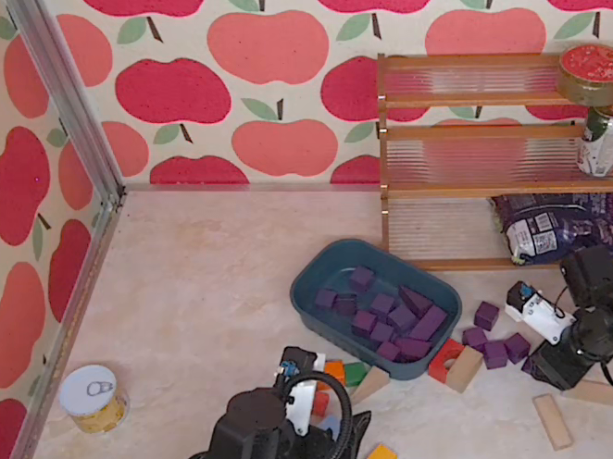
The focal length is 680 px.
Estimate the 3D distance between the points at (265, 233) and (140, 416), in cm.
36.9
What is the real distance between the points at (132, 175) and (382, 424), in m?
0.68
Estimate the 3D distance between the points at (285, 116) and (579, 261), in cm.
57.8
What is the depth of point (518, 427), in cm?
94.3
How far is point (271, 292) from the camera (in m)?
1.10
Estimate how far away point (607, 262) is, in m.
0.82
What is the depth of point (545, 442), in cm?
92.8
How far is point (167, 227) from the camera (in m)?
1.18
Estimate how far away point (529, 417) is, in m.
0.95
